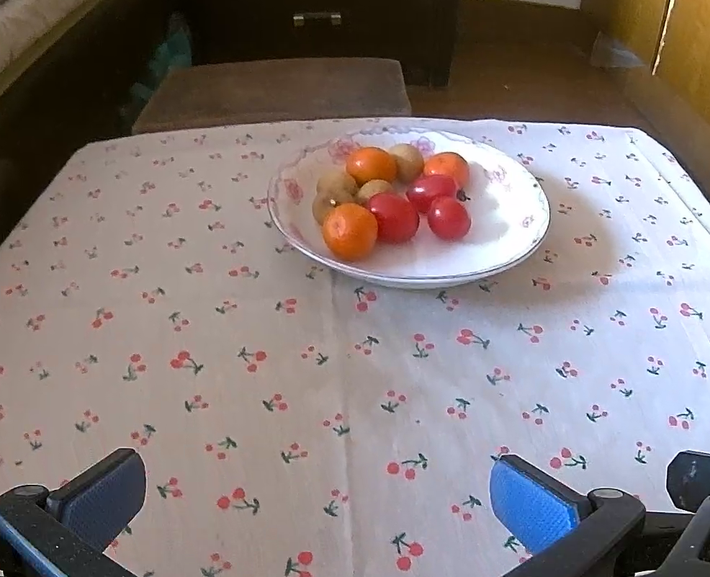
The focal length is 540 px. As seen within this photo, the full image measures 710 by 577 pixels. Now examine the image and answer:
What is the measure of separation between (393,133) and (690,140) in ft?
2.756

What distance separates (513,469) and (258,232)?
0.279 meters

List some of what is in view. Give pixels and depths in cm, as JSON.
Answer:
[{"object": "tabletop", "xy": [324, 396], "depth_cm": 26.8}, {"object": "big tomato", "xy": [394, 217], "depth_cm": 33.2}, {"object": "brown fruits", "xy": [336, 184], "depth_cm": 36.0}, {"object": "low brown stool", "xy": [281, 90], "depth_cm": 53.6}, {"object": "smaller tomato", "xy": [448, 217], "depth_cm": 33.5}]

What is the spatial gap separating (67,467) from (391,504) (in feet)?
0.520

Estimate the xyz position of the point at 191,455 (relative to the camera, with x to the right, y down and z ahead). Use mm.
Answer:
(-78, 79, 240)

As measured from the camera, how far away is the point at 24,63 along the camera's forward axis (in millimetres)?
457

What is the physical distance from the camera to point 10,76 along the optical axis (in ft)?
1.430

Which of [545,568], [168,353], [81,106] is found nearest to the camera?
[545,568]

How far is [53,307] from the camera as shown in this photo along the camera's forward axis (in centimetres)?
30.6

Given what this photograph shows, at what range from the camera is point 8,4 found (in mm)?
400

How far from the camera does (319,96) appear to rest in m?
0.522

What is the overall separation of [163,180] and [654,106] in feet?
3.539

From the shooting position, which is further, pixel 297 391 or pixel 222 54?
pixel 222 54

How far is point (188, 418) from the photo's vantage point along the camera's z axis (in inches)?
10.03

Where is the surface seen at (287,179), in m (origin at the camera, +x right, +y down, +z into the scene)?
(-0.046, -0.075, 0.365)

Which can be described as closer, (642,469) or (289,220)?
(642,469)

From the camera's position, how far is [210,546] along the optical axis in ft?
0.680

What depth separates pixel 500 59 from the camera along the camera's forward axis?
49.10 inches
